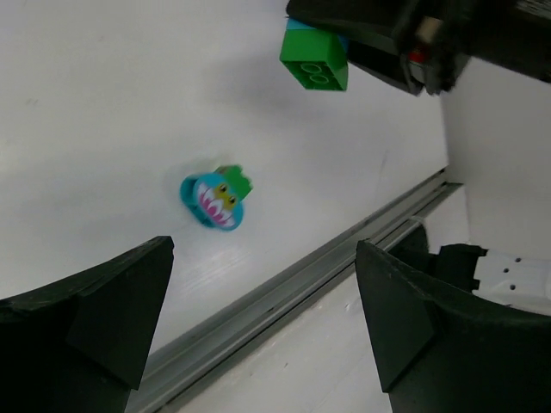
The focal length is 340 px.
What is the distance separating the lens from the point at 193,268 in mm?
345

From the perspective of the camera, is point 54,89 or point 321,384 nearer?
point 54,89

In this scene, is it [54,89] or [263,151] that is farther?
[263,151]

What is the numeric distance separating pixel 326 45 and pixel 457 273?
1.310 feet

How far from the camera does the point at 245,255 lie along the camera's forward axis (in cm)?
38.6

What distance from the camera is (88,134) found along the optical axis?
0.278 m

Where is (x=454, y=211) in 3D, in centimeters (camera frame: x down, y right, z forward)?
(0.4, 38.0, 71.4)

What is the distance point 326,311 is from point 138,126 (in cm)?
33.8

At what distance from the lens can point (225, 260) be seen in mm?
369

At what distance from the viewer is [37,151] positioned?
0.841ft

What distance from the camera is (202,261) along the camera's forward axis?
35.1cm

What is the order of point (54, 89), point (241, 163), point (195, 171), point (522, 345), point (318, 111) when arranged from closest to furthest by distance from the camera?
1. point (522, 345)
2. point (54, 89)
3. point (195, 171)
4. point (241, 163)
5. point (318, 111)

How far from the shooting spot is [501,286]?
418 mm

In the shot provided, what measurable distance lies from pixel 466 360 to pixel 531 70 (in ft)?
0.553

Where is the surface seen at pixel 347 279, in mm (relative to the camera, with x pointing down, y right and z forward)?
(103, 106, 499)

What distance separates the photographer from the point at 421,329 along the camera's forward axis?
0.270 feet

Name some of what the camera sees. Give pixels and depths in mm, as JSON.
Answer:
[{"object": "stacked lego", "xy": [315, 58], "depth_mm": 197}]

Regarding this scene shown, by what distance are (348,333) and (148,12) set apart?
1.564 ft
